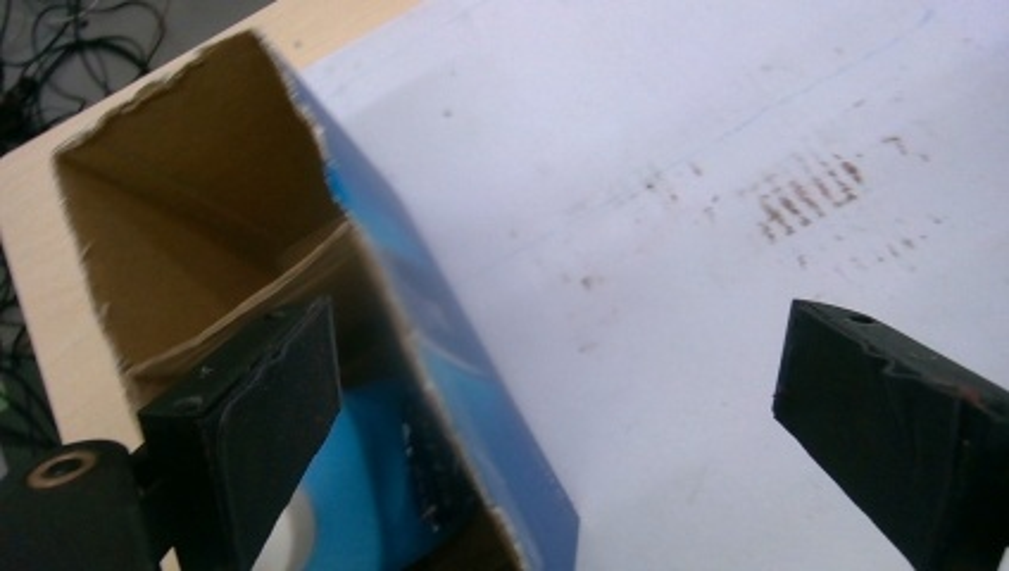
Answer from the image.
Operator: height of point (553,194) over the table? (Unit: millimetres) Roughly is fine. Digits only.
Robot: 0
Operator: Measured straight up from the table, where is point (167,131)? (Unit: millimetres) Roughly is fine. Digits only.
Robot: 143
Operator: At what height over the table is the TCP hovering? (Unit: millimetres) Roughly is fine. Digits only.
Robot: 214
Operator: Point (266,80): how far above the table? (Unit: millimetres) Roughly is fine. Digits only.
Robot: 140
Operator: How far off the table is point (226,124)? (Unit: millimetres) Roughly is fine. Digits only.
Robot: 129
